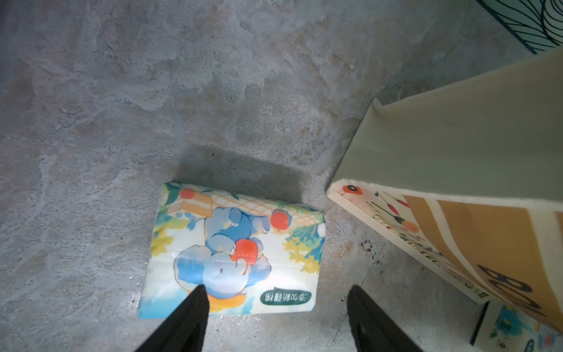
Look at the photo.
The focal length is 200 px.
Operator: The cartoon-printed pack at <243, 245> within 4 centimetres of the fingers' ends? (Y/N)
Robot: N
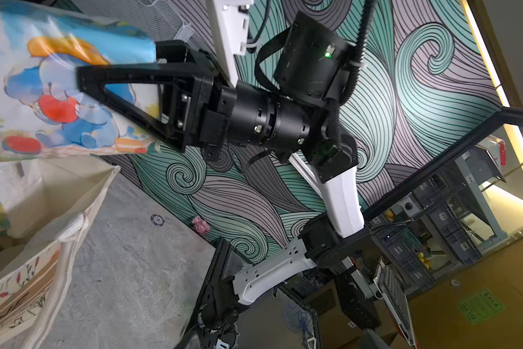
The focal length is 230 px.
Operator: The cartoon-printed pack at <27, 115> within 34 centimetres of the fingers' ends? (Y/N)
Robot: Y
